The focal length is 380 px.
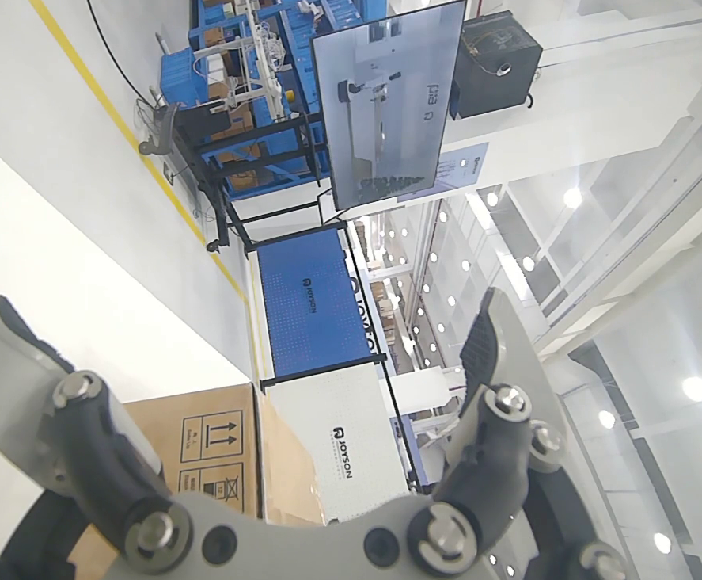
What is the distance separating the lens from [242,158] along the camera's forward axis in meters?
2.859

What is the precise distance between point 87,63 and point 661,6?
4662 millimetres

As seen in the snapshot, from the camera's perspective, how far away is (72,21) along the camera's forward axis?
149.8 centimetres

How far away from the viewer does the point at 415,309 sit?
629.1 cm

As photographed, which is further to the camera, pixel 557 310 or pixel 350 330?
pixel 557 310

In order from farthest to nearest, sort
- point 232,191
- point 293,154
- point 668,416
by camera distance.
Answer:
1. point 668,416
2. point 232,191
3. point 293,154

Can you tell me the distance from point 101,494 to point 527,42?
3989 mm

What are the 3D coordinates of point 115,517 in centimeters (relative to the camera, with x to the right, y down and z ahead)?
(-4.0, 3.9, 5.9)

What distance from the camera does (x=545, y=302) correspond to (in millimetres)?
5380

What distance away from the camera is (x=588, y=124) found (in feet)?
11.637

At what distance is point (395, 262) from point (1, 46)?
542.2 cm

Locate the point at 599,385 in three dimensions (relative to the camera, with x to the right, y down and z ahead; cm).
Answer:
(324.2, 124.4, 528.0)

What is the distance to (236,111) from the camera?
101.88 inches

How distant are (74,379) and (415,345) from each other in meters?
6.316

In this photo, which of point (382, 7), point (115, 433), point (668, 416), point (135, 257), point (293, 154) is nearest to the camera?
point (115, 433)

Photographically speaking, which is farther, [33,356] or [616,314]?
[616,314]

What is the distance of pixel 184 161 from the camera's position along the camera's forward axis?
8.421 ft

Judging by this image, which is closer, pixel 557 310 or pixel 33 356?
pixel 33 356

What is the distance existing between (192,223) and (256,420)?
255.8 cm

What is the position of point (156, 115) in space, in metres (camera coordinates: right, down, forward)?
(-1.210, -1.094, 2.188)

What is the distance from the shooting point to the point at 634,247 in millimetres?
4262

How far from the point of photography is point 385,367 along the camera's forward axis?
3347 millimetres

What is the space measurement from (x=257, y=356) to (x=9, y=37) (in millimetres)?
2801
